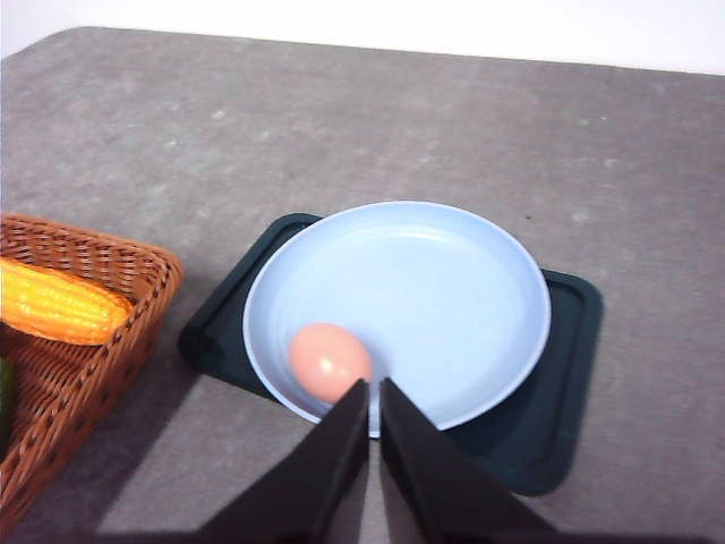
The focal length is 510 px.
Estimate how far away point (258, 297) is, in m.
0.352
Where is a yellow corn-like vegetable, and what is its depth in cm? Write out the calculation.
Position in the image: (53, 305)
Opposite edges: (51, 339), (68, 273)
Size in the image = √((68 − 51)² + (339 − 273)²) = 68 px
Real size ≈ 4.5 cm
Distance = focal length × real size / size in the image = 510 × 4.5 / 68 = 33.8 cm
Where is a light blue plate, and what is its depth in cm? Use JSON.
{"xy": [438, 291], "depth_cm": 36.8}
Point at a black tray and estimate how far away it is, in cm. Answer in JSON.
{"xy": [522, 442], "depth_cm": 29.1}
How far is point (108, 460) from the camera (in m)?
0.308
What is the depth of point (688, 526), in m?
0.259
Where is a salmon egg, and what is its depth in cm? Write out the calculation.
Position in the image: (329, 359)
Opposite edges: (296, 379), (358, 340)
Size in the image = √((358 − 296)² + (379 − 340)²) = 73 px
Real size ≈ 4.3 cm
Distance = focal length × real size / size in the image = 510 × 4.3 / 73 = 30.0 cm
